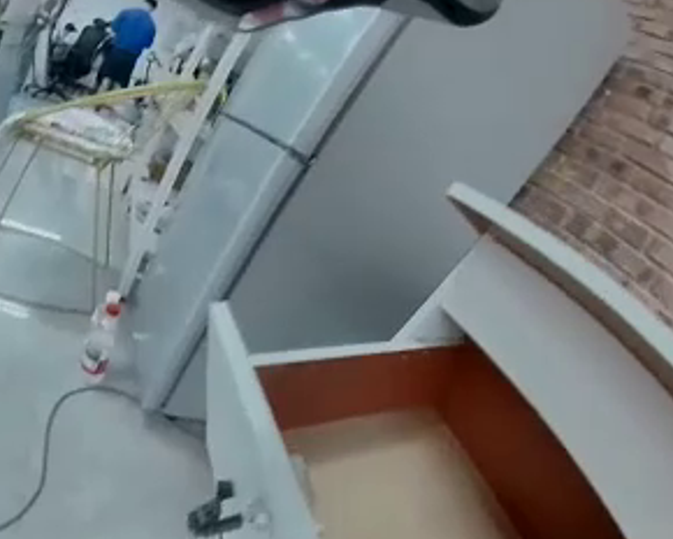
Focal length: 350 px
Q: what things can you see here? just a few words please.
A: open drawer, fridge, bottle, cable, brick wall, person in blue
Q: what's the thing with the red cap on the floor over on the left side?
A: it's a plastic bottle with a red cap and a red and white label.
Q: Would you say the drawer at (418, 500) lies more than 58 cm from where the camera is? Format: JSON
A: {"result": false}
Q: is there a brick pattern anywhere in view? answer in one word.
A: yes
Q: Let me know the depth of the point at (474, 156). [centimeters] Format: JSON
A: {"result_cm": 77.2}
